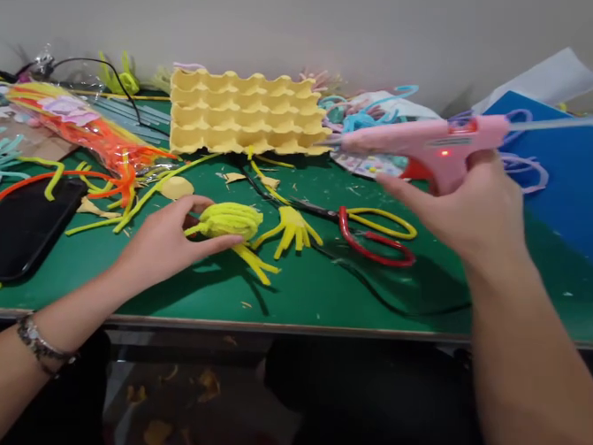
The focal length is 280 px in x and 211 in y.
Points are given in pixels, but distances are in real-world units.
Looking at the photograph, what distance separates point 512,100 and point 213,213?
602 millimetres

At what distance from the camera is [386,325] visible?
316 mm

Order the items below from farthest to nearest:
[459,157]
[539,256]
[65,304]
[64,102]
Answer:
[539,256] > [64,102] > [459,157] > [65,304]

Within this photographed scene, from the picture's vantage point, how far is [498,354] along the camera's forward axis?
27.0 centimetres

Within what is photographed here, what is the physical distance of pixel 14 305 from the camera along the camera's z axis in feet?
0.668

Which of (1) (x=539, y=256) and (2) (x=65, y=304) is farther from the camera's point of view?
(1) (x=539, y=256)

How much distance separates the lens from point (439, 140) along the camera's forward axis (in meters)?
0.240

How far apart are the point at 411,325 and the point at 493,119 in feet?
0.786

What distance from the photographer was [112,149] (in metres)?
0.291

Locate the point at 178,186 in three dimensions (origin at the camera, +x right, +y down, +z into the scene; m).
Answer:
(-0.146, -0.057, 0.325)

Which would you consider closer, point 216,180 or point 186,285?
point 186,285

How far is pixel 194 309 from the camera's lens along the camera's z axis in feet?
0.847

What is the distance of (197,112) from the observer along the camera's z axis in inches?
15.26

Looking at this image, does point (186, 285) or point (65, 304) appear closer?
point (65, 304)

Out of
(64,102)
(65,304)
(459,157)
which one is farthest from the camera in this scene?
(64,102)

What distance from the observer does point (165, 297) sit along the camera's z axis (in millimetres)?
256

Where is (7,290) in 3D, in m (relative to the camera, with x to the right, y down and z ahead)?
(-0.252, 0.086, 0.204)

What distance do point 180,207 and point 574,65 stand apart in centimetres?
62.4

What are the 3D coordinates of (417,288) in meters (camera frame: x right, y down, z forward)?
(0.113, 0.084, 0.357)

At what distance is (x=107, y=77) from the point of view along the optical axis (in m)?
0.431

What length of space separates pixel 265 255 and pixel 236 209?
0.294ft

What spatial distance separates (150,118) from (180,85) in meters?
0.108

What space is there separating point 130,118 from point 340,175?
0.395 meters
